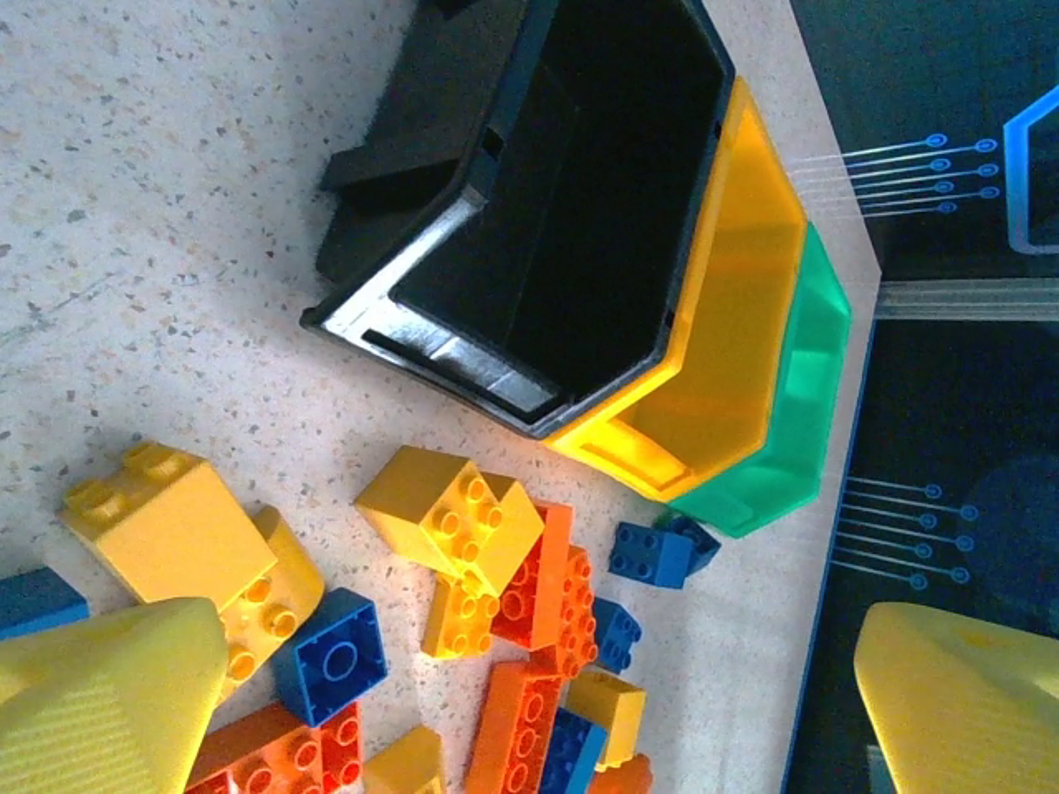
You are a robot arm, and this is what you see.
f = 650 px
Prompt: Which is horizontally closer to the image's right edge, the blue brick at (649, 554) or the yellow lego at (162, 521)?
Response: the blue brick

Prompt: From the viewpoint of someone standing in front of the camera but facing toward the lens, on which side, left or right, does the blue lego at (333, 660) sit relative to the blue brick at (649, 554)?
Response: right

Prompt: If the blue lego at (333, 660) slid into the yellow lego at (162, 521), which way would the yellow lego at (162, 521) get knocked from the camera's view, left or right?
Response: left

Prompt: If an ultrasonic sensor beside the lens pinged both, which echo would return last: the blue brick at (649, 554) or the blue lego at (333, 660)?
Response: the blue brick

